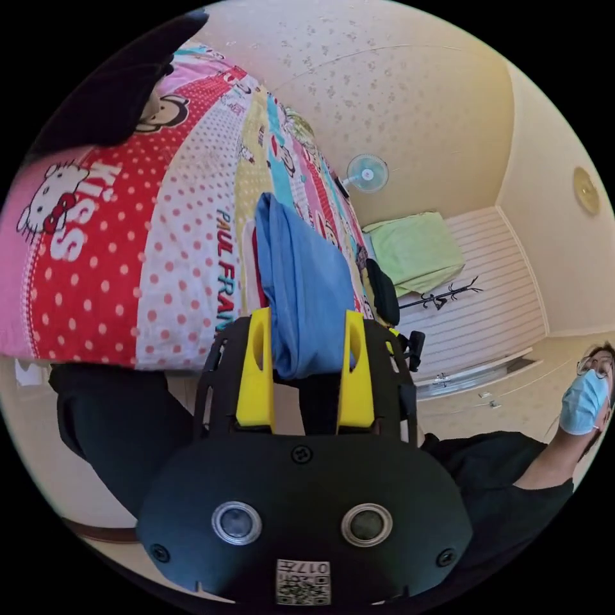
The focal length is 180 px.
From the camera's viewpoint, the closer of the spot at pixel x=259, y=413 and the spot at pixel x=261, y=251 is the spot at pixel x=259, y=413.
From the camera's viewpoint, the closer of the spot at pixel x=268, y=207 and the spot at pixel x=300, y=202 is the spot at pixel x=268, y=207.
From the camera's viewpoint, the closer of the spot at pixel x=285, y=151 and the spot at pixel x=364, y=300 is the spot at pixel x=285, y=151.
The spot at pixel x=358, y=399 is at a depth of 69 millimetres.
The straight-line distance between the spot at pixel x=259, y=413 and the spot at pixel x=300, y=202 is 554 millimetres.
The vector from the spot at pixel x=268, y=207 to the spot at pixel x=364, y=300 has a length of 663 millimetres.
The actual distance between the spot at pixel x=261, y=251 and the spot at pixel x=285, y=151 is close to 572 millimetres.
